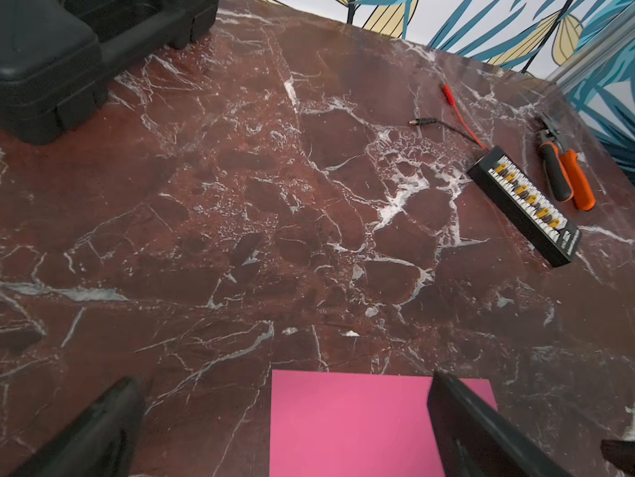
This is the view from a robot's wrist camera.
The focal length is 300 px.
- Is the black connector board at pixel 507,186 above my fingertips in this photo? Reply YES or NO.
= YES
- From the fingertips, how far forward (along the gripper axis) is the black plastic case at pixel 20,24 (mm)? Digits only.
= 151
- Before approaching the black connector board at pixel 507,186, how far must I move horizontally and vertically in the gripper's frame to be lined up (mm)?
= 272 to the right, 49 down
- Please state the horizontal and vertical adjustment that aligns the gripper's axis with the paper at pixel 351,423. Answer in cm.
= 4.4 to the right, 12.1 down
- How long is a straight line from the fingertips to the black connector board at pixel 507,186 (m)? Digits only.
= 0.395
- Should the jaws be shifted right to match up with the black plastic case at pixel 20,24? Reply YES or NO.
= NO
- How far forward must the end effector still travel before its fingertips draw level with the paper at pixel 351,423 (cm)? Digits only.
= 6.1
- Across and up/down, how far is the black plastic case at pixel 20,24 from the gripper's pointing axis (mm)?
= 161 to the left, 102 up
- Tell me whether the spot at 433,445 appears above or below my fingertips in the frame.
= below
